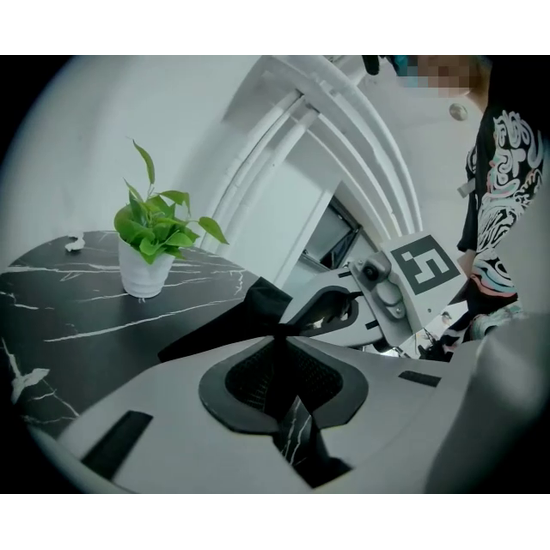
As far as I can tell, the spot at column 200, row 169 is sixty-five centimetres from the camera.
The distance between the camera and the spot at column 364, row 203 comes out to one hundred thirty centimetres.
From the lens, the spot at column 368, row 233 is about one hundred seventy-nine centimetres away.
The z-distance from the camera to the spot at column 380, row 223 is one hundred fifty-five centimetres.
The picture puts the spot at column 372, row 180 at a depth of one hundred two centimetres.
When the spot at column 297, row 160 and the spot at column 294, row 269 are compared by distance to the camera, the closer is the spot at column 297, row 160.
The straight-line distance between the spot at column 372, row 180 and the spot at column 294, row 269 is one hundred thirty-nine centimetres.
